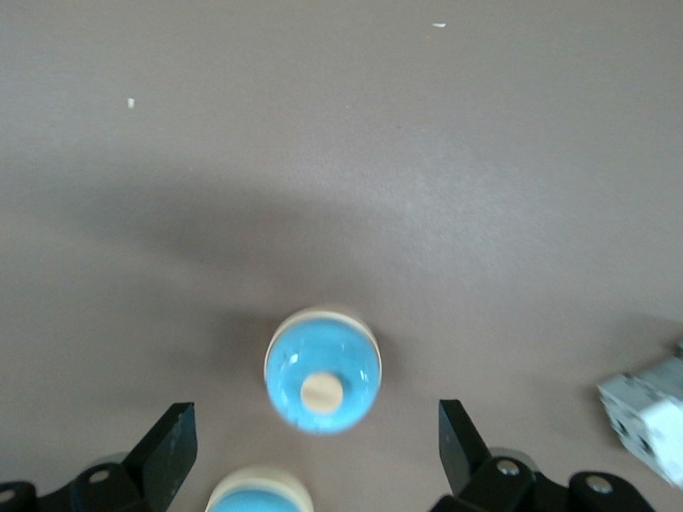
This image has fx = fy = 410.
Between the spot at column 448, row 427 and the spot at column 467, row 169, the nearer to the camera turns out to be the spot at column 448, row 427.
Going straight from the white block at column 652, row 417 to the spot at column 658, row 160 covers 0.135 m.
In this image, the depth of the white block at column 652, row 417 is roughly 0.201 m.
The distance between the lens and the spot at column 658, row 160 is 0.223 m.
From where the picture was taken, the spot at column 192, row 293 is about 0.227 m away.
